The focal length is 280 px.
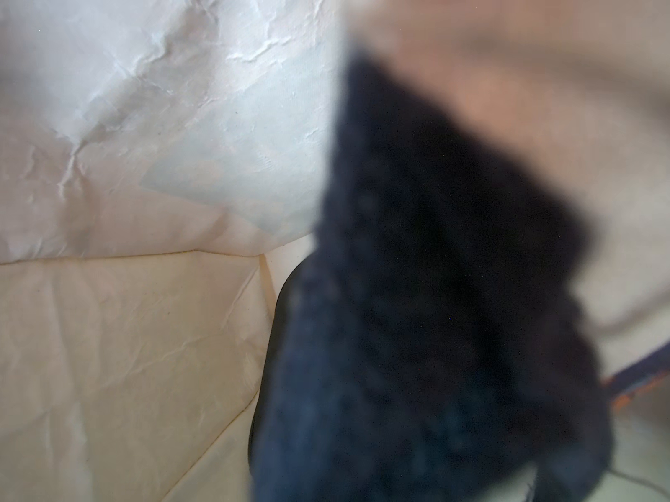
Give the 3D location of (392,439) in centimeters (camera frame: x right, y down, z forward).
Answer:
(2.1, 6.3, 10.1)

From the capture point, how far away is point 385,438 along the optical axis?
101 mm

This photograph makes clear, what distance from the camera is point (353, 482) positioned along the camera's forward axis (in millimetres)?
61

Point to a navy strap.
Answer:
[421, 282]

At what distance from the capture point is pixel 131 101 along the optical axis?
100 millimetres

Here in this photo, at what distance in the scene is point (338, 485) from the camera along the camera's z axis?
0.061 metres

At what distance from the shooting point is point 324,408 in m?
0.108

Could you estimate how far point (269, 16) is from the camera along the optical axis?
9.5 centimetres

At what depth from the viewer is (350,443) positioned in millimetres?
100

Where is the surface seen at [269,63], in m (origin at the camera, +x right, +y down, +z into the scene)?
(-0.025, -0.068, 0.109)

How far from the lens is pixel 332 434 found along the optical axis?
0.237 feet
